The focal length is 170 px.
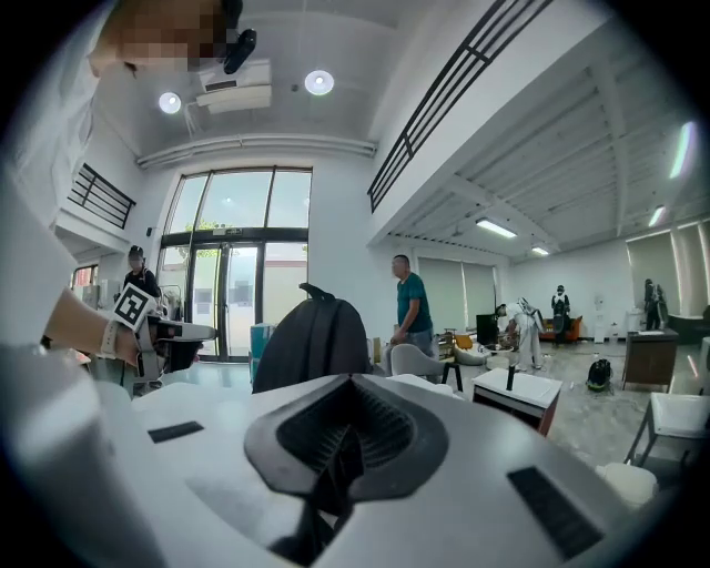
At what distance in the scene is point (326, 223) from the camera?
3212 mm

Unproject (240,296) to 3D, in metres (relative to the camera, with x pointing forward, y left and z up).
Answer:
(2.993, 2.352, -0.183)

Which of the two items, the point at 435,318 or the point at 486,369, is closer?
the point at 486,369

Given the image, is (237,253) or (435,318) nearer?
(237,253)

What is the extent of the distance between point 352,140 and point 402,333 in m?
4.11

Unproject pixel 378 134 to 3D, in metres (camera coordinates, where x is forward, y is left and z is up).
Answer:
(2.930, -0.500, 3.396)

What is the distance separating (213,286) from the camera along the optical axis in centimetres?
281.1

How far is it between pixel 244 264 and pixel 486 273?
6482 mm

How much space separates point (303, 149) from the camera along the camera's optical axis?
3089 millimetres

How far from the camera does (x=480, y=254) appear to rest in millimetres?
4338

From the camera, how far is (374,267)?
3.40 meters

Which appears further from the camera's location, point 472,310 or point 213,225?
point 472,310

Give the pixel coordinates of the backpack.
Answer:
[311,340]

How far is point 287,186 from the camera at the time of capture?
3309mm

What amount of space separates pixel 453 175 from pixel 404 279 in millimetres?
1382

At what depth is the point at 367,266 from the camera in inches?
132.30

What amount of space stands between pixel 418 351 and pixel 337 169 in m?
4.01

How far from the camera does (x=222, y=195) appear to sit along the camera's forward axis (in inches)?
115.08
